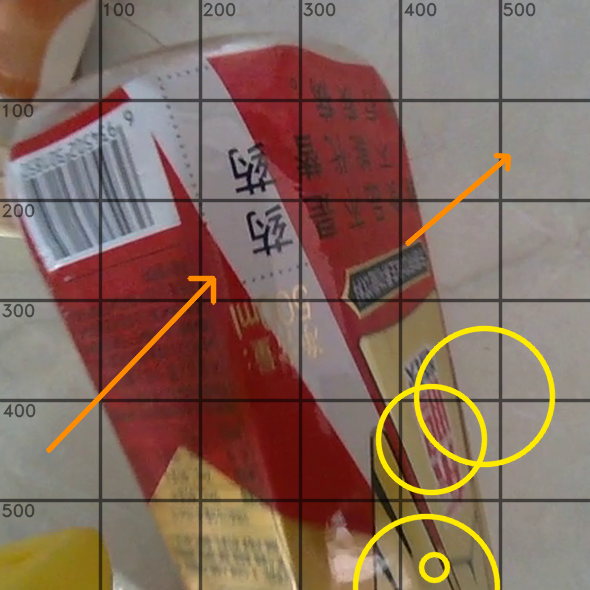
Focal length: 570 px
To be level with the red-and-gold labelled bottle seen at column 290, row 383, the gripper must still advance 0.9 centimetres.
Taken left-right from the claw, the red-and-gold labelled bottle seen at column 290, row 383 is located 1.3 centimetres left.
